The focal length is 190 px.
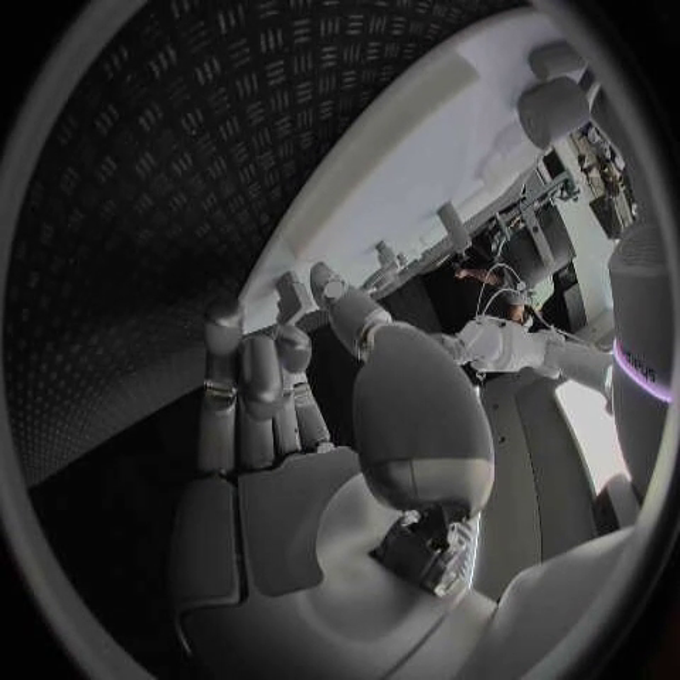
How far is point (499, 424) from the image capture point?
1.631m

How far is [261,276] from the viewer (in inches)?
4.41

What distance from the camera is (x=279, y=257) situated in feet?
0.346

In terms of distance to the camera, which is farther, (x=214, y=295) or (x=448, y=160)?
(x=214, y=295)

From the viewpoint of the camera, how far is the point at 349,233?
0.098m

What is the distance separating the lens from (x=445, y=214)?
13.5 centimetres

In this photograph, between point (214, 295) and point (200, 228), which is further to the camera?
point (214, 295)

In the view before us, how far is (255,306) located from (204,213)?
0.090m

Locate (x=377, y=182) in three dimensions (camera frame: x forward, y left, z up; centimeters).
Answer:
(6.9, -1.8, 5.4)

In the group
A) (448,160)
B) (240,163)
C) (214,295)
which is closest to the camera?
(240,163)

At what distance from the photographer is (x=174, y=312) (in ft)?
0.290

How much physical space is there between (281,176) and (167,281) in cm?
6.6

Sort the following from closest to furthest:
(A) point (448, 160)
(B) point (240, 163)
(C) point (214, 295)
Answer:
(B) point (240, 163) < (A) point (448, 160) < (C) point (214, 295)

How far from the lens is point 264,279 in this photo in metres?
0.117

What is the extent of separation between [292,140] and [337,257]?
6.8 centimetres

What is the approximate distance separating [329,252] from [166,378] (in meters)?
0.182

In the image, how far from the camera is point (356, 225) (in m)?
0.094

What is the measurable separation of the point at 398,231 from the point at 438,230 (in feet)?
0.504

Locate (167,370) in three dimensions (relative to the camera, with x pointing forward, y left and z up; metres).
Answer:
(0.134, 0.152, -0.022)

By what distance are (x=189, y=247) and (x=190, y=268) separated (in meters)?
0.013

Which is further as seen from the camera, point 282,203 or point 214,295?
point 214,295

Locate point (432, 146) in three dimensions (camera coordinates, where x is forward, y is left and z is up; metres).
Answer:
(0.061, -0.044, 0.069)

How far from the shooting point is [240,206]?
2.60 inches
